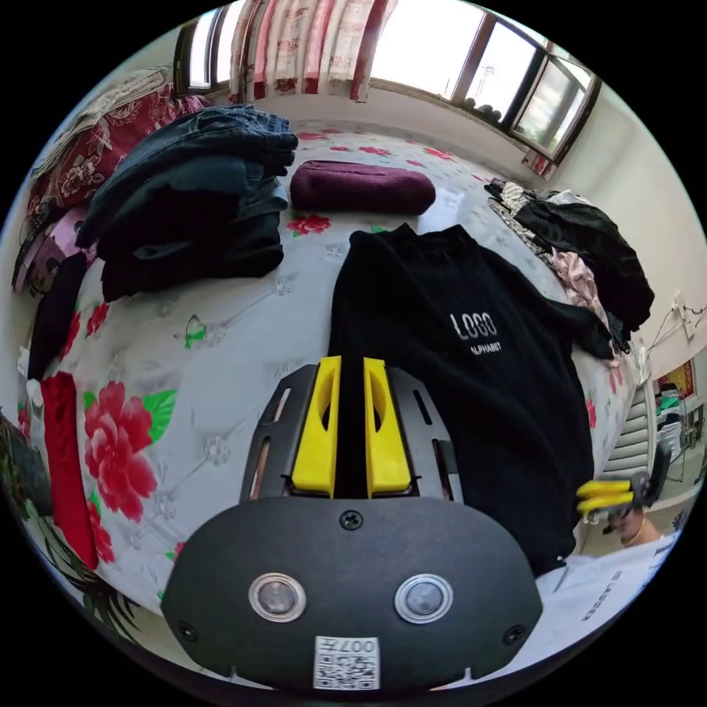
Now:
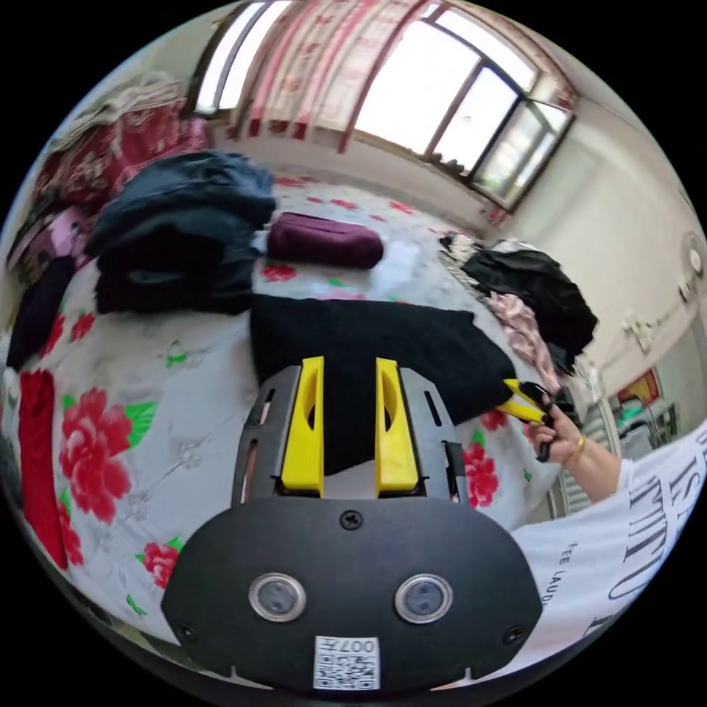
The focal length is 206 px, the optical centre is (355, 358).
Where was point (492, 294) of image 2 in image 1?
[552, 250]
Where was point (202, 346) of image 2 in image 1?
[223, 318]
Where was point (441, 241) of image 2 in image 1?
[487, 188]
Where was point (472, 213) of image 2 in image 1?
[515, 162]
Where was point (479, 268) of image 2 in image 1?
[534, 220]
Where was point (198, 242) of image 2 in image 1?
[206, 200]
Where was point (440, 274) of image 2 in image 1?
[494, 223]
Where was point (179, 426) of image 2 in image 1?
[201, 416]
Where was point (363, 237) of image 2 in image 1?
[406, 177]
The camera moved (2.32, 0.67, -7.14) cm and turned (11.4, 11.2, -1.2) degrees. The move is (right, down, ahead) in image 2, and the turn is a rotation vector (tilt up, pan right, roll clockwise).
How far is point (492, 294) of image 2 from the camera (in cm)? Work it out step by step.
Match in image 1: (552, 250)
Lens distortion: too large to triangulate
Depth by eye ~ 77.4 cm
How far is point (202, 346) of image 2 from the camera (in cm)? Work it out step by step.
Match in image 1: (223, 318)
Lens distortion: too large to triangulate
Depth by eye ~ 30.2 cm
